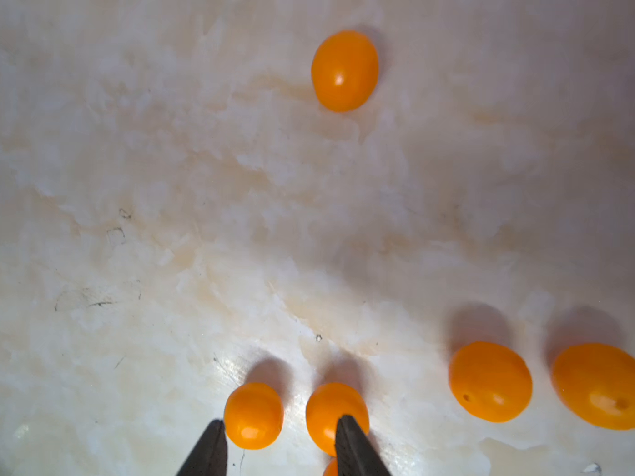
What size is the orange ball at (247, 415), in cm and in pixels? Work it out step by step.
True size: about 3.1 cm
Edges: (224, 415), (283, 415)
Apparent size = 283 - 224 = 59 px
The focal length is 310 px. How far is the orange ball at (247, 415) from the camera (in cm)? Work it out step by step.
Distance = focal length * true size / apparent size = 310 * 3.1 / 59 = 16.3 cm
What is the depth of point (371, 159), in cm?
16.5
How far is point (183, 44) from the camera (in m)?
0.185
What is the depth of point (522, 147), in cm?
15.0
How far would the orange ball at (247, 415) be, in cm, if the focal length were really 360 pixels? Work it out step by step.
Distance = focal length * true size / apparent size = 360 * 3.1 / 59 = 18.9 cm
